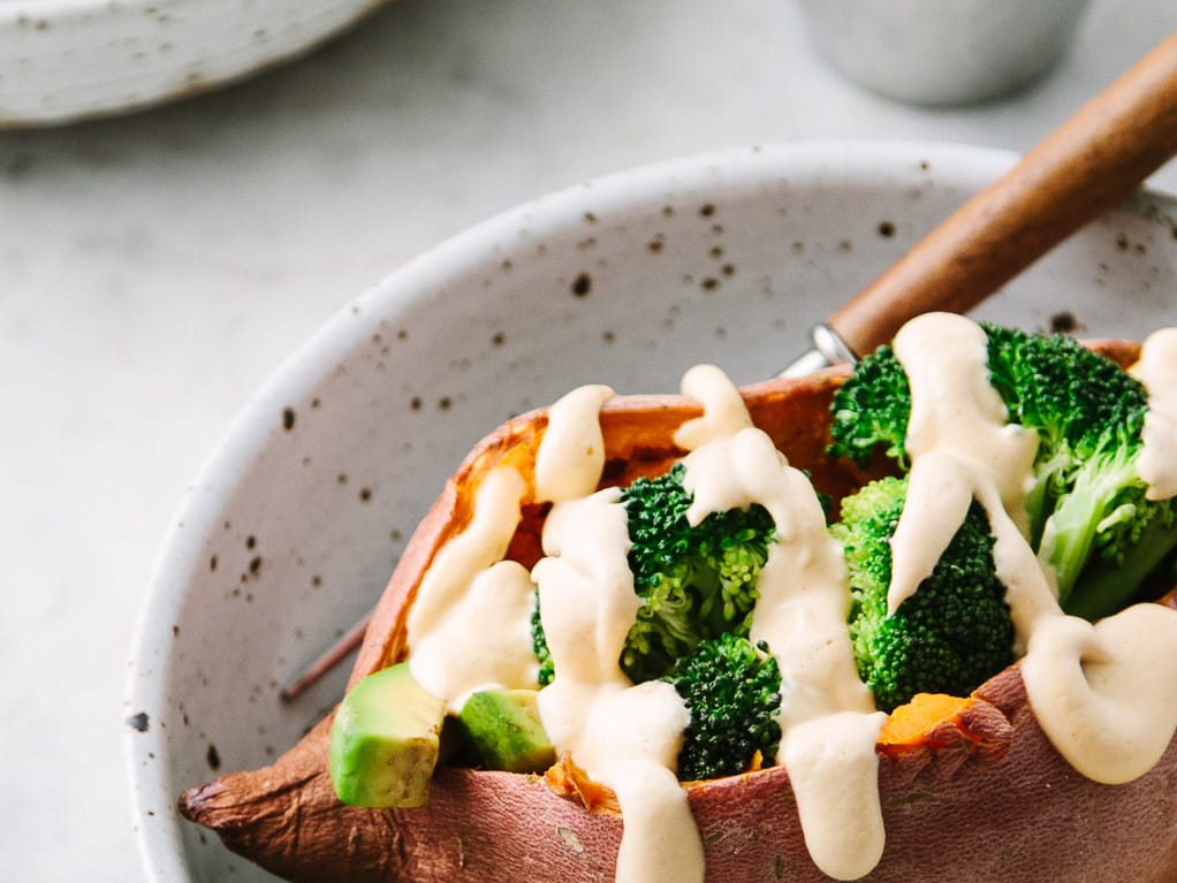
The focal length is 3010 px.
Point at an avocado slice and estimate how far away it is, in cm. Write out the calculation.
Location: (386, 741)
Edge pixels: (373, 807), (401, 664)
Span in pixels = sqrt((401 - 373)^2 + (807 - 664)^2) = 146 px
True span ≈ 2.0 cm
Depth = focal length * true span / span in pixels = 3010 * 2.0 / 146 = 41.2 cm
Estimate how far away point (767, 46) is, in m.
0.572
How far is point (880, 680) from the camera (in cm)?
41.4
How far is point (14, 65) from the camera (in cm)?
51.6
